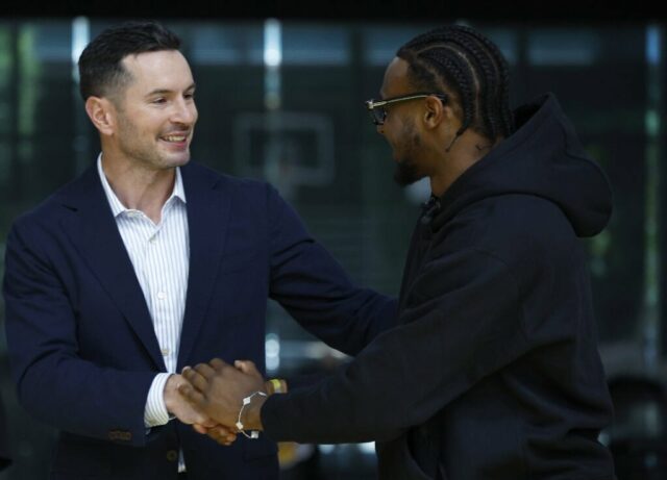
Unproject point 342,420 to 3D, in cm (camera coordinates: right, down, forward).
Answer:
(2, 39, 535)

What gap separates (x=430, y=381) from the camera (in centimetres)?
516

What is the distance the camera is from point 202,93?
20.0 metres

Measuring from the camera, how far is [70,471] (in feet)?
20.7

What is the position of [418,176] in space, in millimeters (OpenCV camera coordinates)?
(191, -143, 5616)

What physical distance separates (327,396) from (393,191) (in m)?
15.0

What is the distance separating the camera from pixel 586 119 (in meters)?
20.3

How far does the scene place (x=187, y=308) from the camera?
638cm

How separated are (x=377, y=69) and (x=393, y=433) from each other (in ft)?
48.9

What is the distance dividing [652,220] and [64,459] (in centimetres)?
1455

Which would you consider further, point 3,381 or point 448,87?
point 3,381

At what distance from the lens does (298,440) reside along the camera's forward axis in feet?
18.3

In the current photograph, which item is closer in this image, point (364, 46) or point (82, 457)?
point (82, 457)

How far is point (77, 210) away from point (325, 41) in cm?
1378

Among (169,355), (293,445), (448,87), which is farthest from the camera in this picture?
(293,445)

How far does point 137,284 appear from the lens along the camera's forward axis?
6.36 meters

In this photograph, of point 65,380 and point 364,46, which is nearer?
point 65,380

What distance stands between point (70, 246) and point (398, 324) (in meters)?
1.34

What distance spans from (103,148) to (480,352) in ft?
6.31

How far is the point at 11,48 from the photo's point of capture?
788 inches

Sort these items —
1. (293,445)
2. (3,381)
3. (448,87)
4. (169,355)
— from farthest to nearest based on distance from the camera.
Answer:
(3,381), (293,445), (169,355), (448,87)

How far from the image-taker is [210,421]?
6.09 m

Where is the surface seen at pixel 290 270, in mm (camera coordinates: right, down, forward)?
(-120, 84, 6907)
